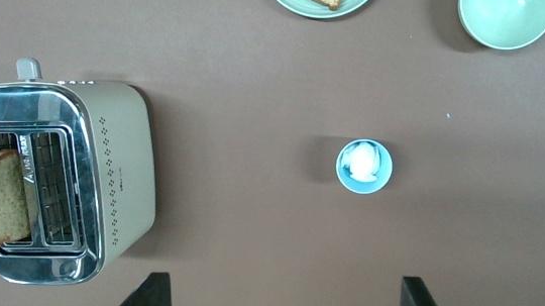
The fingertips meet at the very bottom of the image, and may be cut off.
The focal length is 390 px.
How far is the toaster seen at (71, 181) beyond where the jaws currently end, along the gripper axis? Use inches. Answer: 12.1 inches
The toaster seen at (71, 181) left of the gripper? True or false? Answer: true
